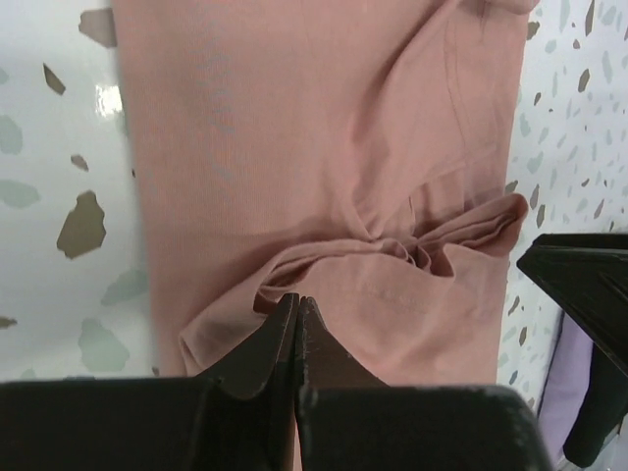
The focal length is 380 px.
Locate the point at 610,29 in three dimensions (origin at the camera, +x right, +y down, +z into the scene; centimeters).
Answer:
(23.7, -17.0, 30.9)

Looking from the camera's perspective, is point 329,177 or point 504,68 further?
point 504,68

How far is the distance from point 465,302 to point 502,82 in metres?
0.14

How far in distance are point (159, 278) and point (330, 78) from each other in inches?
4.32

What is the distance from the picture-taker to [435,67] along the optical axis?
7.90 inches

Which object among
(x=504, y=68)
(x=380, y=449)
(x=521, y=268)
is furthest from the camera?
(x=504, y=68)

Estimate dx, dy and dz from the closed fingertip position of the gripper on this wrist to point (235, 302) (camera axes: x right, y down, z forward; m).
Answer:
(-0.027, 0.002, 0.007)

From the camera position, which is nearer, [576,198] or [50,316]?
[50,316]

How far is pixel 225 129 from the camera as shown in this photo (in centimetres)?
14.4

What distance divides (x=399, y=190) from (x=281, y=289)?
0.258 ft

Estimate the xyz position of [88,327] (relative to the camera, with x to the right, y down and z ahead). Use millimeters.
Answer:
(-90, 35, 148)

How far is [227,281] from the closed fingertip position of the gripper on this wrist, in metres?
0.03

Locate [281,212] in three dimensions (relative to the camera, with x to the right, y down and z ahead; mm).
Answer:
(-17, -11, 163)

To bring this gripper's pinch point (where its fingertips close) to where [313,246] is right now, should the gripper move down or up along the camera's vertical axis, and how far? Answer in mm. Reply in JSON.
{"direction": "up", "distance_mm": 21}

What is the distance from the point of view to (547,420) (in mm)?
425

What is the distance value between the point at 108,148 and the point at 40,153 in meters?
0.02

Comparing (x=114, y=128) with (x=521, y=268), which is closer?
(x=114, y=128)

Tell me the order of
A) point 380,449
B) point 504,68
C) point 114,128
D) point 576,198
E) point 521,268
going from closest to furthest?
point 380,449 → point 114,128 → point 521,268 → point 504,68 → point 576,198

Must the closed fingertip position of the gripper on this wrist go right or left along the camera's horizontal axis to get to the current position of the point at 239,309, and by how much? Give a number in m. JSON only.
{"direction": "left", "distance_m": 0.025}

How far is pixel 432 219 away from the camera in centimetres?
22.5

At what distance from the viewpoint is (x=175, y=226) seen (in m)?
0.15

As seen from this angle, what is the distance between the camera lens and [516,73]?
0.24 meters

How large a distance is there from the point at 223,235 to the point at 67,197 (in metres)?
0.06

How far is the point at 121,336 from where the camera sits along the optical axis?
0.511 feet

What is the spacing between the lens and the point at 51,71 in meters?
0.12

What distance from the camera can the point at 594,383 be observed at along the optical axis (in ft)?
1.31
